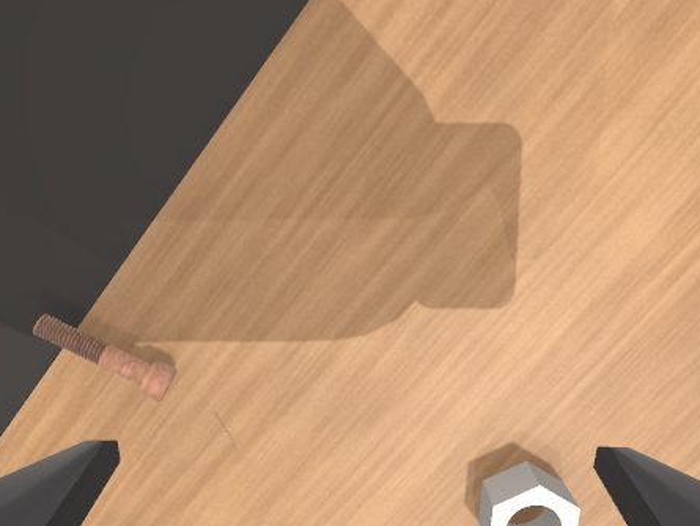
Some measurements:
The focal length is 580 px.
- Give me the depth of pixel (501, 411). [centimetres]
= 12.9
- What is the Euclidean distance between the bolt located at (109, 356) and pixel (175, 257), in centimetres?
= 2.5
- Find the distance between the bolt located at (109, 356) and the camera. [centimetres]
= 12.0
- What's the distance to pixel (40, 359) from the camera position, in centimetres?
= 12.7
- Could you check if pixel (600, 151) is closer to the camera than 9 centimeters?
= no
